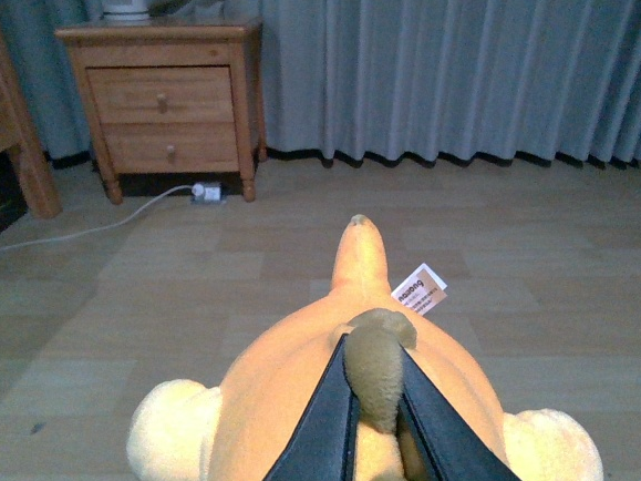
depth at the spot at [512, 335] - 89.0 cm
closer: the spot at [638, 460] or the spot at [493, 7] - the spot at [638, 460]
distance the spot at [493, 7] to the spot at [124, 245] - 131.2 cm
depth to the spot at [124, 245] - 119.3 cm
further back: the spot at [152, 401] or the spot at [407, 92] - the spot at [407, 92]
